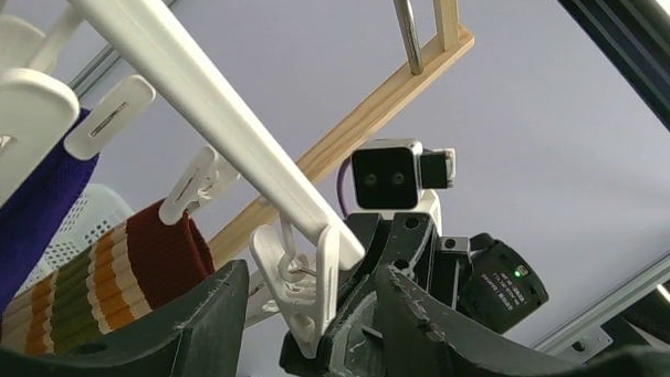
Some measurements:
Cropping in from just one edge, from which edge, bottom or top, would the dangling white clip peg at pixel (197, 182) survive longer than the sock at pixel (145, 263)?
bottom

To keep clear of the dangling white clip peg at pixel (197, 182), which way should the gripper head, right or left, from the camera's view?
right

